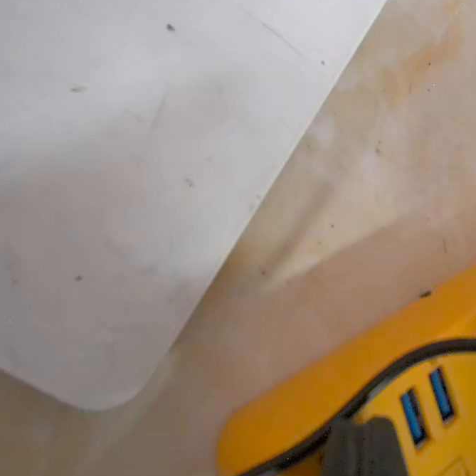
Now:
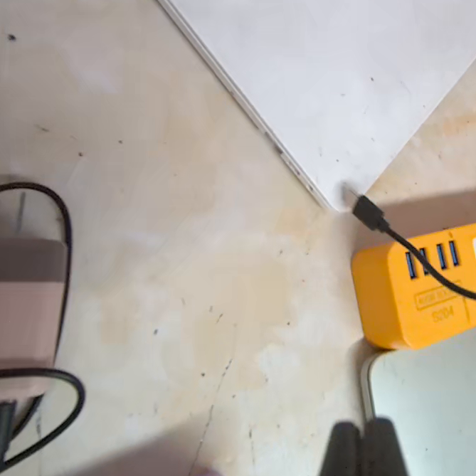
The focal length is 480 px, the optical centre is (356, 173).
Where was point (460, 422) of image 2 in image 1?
out of view
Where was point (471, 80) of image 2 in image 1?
out of view
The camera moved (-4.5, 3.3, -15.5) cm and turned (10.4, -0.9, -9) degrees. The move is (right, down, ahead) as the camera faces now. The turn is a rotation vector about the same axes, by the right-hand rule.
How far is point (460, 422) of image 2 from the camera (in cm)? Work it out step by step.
In image 1: out of view, so can't triangulate
Depth ≈ 25.1 cm
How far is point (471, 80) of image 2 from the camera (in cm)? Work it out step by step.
In image 1: out of view, so can't triangulate
Depth ≈ 34.6 cm
